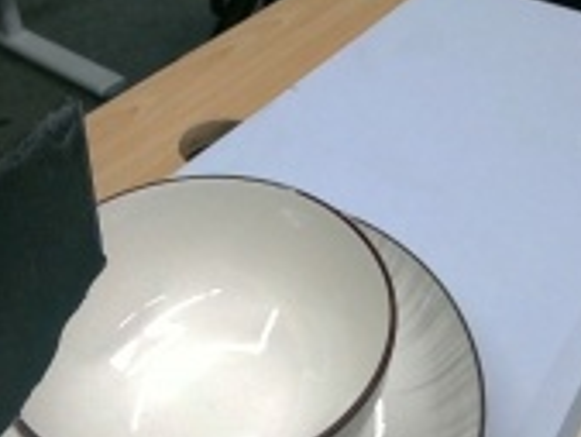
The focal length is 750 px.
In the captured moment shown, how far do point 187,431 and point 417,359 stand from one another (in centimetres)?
8.6

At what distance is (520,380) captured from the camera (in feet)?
0.944

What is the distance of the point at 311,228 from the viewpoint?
25.6 cm

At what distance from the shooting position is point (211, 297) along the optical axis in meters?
0.280

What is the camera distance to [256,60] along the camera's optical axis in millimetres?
502

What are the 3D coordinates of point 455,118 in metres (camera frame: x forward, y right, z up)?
(0.419, 0.095, 0.057)

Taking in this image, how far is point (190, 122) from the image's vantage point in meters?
0.455

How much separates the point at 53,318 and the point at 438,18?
1.522ft

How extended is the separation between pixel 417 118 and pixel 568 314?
153mm

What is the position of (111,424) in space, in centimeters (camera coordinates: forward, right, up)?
(27.3, -6.1, -7.1)

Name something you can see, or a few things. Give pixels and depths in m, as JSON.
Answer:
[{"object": "bowl", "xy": [207, 345], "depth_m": 0.286}]

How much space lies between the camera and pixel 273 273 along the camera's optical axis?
268 millimetres

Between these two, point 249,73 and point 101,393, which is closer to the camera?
point 101,393

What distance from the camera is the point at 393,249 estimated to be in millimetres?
298

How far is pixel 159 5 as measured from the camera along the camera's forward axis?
1.953 meters

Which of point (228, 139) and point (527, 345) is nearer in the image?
point (527, 345)

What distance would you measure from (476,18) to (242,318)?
0.323 meters

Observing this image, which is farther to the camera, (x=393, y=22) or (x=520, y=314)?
(x=393, y=22)
